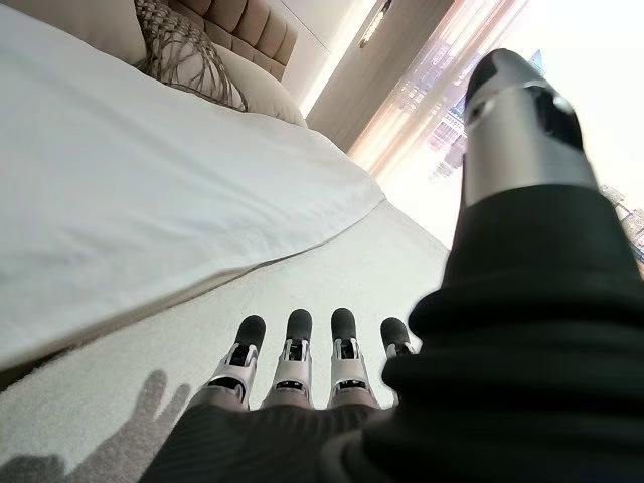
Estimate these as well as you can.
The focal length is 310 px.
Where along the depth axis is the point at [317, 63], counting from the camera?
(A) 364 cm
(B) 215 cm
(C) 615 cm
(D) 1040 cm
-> B
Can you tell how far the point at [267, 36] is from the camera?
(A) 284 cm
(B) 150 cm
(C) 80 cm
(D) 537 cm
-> B
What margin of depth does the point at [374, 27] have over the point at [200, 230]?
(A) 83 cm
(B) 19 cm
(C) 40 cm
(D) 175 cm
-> D
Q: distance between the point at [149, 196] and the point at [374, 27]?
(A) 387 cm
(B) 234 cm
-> B
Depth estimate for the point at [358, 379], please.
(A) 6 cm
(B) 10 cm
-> B
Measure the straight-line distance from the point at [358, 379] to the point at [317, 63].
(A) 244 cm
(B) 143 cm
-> A
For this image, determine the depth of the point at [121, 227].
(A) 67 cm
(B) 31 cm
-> B
